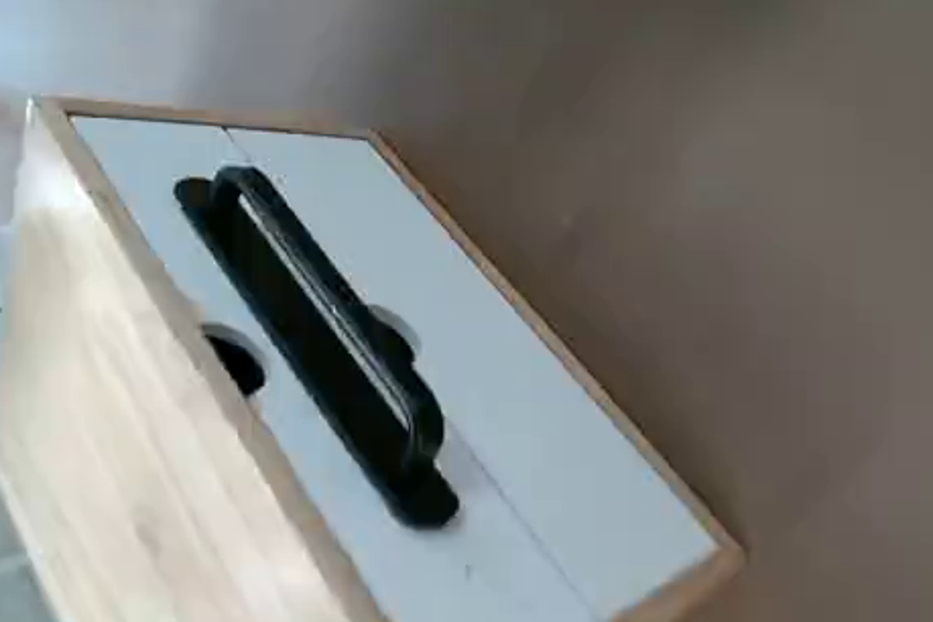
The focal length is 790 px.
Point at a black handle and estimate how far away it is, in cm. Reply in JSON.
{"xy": [350, 360], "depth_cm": 30.4}
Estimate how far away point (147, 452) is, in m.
0.330
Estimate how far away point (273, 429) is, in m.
0.289
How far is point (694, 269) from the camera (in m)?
0.372
